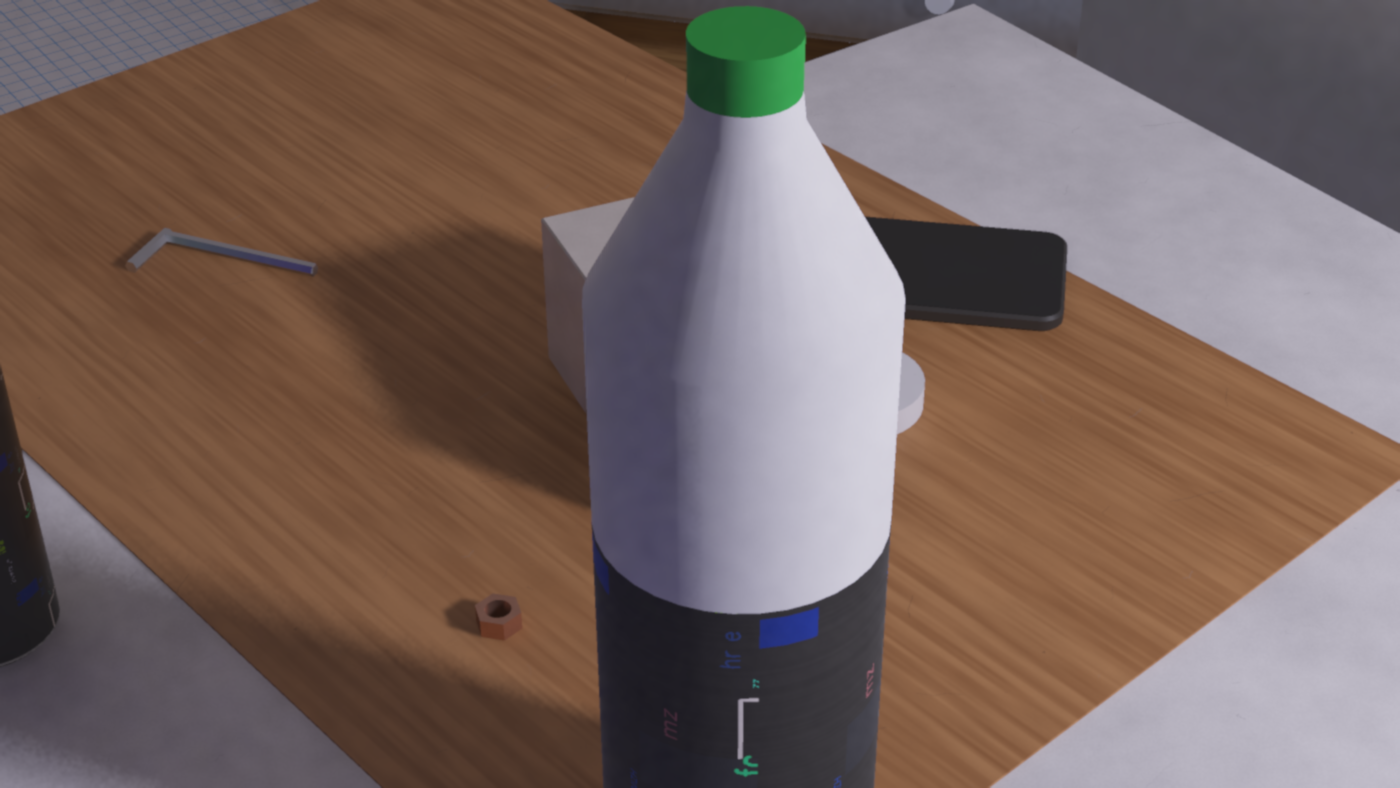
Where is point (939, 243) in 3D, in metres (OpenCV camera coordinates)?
(0.115, -0.072, 1.019)

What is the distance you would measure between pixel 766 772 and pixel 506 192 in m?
0.507

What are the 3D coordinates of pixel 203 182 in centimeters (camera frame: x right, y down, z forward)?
(-25.3, -10.8, 108.3)

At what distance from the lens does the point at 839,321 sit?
550mm

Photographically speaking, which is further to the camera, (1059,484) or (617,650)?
(1059,484)

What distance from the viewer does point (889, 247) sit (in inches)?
39.99

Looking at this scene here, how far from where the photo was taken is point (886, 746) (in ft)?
2.505

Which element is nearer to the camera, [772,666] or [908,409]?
[772,666]

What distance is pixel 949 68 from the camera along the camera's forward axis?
1.182 meters

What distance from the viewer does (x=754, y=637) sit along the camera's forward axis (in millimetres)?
596

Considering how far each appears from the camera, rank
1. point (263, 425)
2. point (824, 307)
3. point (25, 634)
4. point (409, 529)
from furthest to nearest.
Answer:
point (263, 425), point (409, 529), point (25, 634), point (824, 307)

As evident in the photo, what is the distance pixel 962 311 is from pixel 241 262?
34.5 cm

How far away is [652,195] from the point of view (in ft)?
1.816

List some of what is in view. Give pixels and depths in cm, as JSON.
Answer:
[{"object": "nut", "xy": [497, 609], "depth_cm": 81.7}, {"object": "hex key", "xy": [219, 251], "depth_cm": 102.4}]

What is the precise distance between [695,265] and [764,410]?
0.042 meters

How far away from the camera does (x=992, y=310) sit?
97.2 cm

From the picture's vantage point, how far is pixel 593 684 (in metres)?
0.789

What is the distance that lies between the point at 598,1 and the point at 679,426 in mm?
1560
